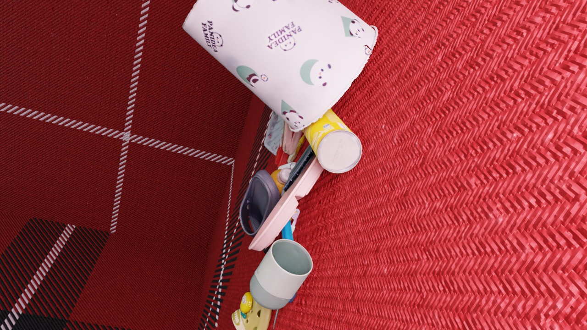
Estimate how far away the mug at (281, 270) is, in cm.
76.3
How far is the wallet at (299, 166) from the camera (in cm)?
81.3
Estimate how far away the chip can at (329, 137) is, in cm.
72.4
